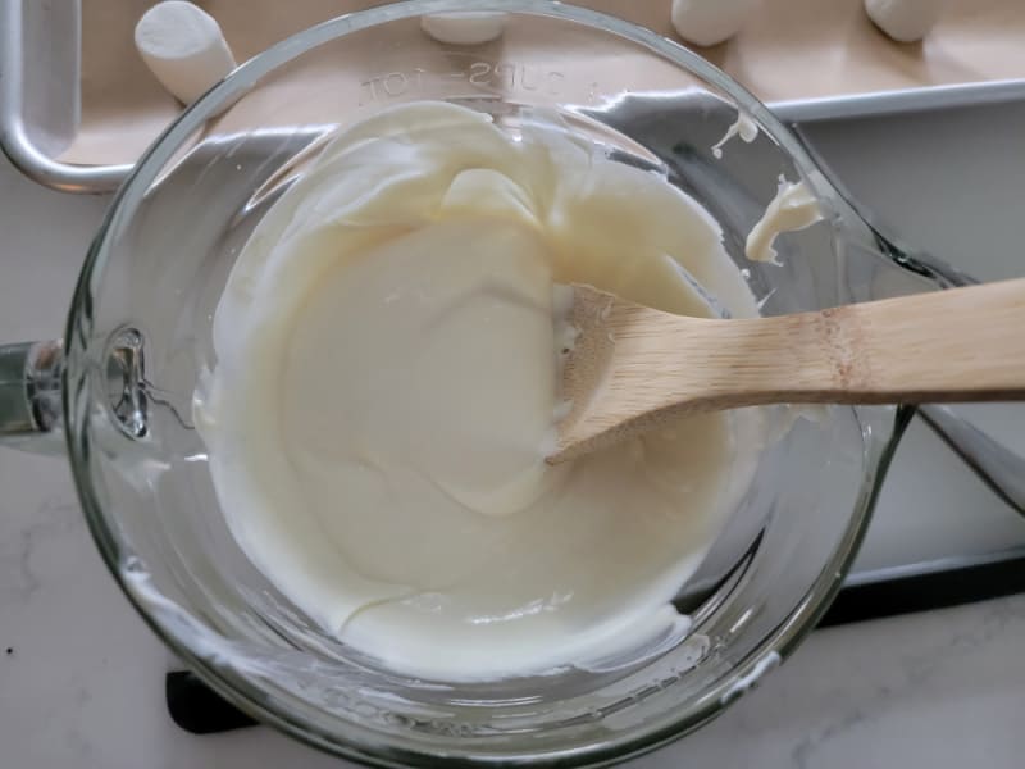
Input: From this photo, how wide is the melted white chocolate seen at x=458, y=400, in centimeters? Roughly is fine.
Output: 16 cm
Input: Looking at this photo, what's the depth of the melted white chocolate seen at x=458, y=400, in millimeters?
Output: 387 mm
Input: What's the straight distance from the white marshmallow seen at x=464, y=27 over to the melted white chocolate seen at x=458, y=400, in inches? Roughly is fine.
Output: 4 in
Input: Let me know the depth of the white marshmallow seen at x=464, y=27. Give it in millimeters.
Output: 396 mm
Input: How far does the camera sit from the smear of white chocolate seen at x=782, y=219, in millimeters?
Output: 371 mm
